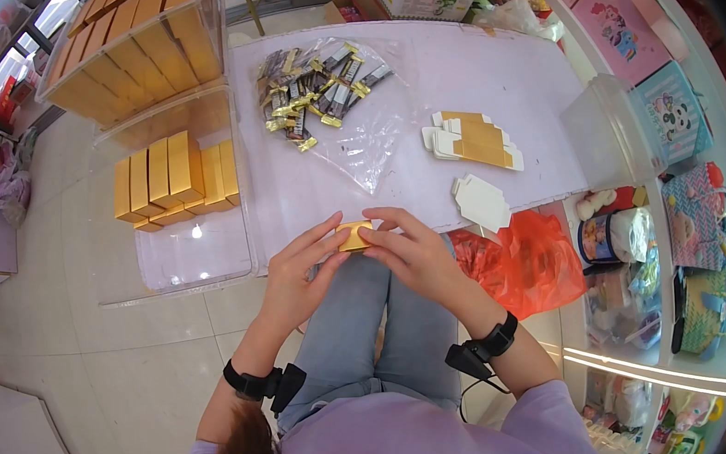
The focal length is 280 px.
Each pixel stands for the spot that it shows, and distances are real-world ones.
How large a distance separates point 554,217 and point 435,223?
792mm

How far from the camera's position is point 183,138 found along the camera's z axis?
0.332 m

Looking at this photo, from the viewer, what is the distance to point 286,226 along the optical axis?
433 mm

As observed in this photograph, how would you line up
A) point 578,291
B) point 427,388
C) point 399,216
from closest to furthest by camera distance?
point 399,216, point 427,388, point 578,291

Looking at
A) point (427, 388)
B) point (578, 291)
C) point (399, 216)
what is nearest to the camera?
point (399, 216)

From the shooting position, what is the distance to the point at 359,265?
1.535 ft

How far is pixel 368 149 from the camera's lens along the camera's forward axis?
1.528 feet

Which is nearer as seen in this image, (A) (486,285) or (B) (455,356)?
(B) (455,356)

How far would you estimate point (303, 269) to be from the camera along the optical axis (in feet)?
0.958

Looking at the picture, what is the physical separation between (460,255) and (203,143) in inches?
30.14

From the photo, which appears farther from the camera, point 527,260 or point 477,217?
point 527,260

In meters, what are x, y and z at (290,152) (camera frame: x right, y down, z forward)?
(-0.119, -0.124, 0.447)

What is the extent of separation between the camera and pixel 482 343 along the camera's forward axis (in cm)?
32.4

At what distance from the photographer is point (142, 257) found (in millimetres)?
385

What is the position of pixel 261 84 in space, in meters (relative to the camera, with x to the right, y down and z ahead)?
(-0.171, -0.250, 0.428)

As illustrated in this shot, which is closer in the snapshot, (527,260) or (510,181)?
(510,181)

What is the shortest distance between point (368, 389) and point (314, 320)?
159 mm

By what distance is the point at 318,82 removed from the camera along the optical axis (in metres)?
0.452

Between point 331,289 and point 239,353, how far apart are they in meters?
0.211

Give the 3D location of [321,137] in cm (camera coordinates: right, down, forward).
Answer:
(-6.8, -14.9, 45.5)

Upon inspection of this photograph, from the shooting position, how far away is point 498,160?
1.570 ft

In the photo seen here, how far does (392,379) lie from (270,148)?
480 millimetres

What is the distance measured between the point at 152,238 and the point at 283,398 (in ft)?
1.130
